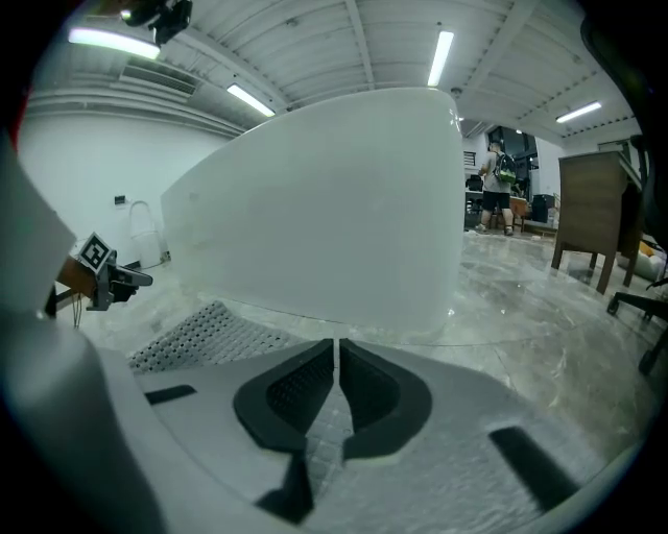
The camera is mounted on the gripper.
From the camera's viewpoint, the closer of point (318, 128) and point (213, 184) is point (318, 128).
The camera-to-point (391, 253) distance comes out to 338 mm.
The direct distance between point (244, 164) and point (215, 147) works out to 3949 mm.
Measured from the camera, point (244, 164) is 372 mm away.
